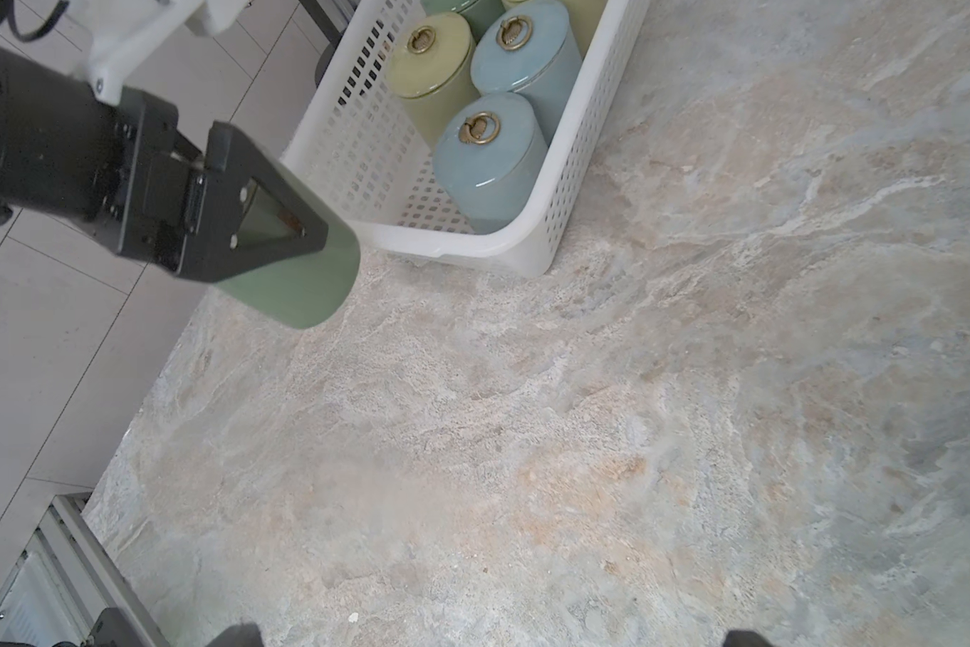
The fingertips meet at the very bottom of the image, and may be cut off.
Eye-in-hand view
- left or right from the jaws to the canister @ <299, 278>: Left
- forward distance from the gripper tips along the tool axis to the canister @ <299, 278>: 22.9 centimeters
